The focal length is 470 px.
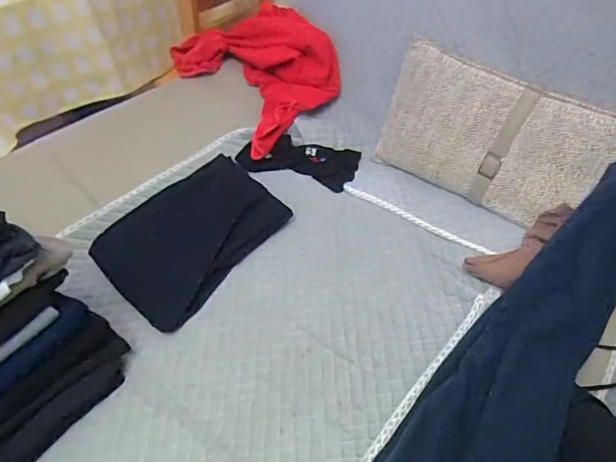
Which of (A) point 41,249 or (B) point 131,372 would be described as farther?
(B) point 131,372

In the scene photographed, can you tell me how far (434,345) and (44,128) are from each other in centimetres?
140.1

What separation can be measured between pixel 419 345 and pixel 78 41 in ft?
4.511

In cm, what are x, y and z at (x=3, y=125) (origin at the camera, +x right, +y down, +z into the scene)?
(-83.9, -29.7, 149.5)

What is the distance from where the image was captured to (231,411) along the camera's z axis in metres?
0.784

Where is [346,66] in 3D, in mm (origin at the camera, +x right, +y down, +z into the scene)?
(117, -462, 1334)

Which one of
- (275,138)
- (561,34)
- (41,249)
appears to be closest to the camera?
(41,249)

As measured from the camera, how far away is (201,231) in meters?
1.072

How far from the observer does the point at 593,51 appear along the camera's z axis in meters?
0.942

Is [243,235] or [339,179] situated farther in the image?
[339,179]

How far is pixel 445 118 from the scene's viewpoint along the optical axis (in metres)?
1.068

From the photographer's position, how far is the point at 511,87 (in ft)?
3.262

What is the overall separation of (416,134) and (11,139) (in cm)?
114.4

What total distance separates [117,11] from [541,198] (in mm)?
1409

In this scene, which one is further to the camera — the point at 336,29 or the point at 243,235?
the point at 336,29

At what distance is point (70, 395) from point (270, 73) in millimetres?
971

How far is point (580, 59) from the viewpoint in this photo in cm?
96.3

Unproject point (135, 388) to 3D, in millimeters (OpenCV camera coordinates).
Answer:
(-279, 264, 848)

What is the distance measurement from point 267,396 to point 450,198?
615mm

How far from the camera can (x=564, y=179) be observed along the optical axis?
91.6 cm

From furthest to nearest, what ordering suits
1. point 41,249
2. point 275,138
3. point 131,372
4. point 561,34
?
point 275,138
point 561,34
point 131,372
point 41,249

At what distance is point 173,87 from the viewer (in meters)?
1.473

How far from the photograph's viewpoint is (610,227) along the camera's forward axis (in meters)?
0.608
